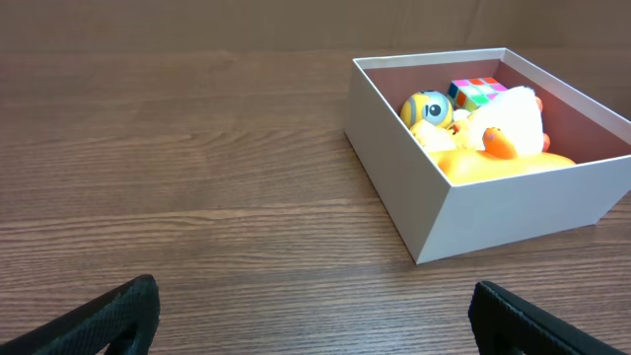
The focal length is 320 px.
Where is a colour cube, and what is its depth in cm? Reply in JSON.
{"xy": [471, 92], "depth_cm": 35.8}
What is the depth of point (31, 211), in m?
0.284
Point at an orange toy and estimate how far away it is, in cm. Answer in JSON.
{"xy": [467, 166], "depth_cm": 25.9}
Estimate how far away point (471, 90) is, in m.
0.359
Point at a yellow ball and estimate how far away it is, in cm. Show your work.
Pixel: (428, 106)
Edge pixels: (402, 109), (452, 109)
Apparent span = 452 - 402 = 50 px
True span ≈ 5.2 cm
Depth = focal length × true span / apparent span = 320 × 5.2 / 50 = 33.3 cm
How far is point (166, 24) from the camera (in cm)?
52.3
